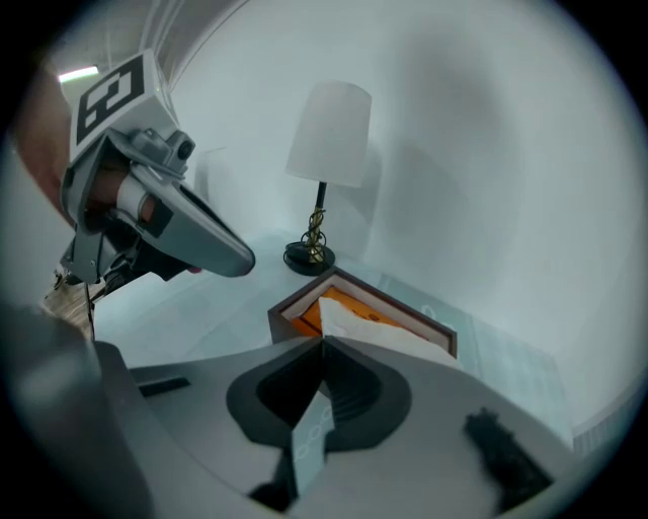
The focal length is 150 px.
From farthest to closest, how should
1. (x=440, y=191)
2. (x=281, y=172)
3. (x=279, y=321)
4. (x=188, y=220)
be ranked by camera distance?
1. (x=281, y=172)
2. (x=440, y=191)
3. (x=279, y=321)
4. (x=188, y=220)

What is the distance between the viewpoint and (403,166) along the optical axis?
0.961 feet

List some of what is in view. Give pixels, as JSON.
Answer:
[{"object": "tissue", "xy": [375, 329]}]

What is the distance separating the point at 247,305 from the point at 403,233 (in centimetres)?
37.7

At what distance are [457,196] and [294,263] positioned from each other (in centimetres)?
39.8

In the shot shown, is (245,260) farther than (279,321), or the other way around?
(279,321)

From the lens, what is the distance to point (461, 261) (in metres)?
0.290

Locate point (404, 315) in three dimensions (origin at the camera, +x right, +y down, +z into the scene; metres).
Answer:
(0.101, 0.074, 0.175)

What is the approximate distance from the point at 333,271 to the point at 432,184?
0.946 feet

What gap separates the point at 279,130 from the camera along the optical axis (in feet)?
1.337

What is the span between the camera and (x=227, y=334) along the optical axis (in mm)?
204

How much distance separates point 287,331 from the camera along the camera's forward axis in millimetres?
153

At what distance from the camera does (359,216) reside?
1.286 ft

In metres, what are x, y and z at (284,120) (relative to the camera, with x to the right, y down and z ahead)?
(-0.133, -0.444, 0.386)

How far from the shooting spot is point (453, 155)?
0.745ft

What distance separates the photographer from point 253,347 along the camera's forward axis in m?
0.198

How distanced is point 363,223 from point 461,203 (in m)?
0.236

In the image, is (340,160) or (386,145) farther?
(386,145)
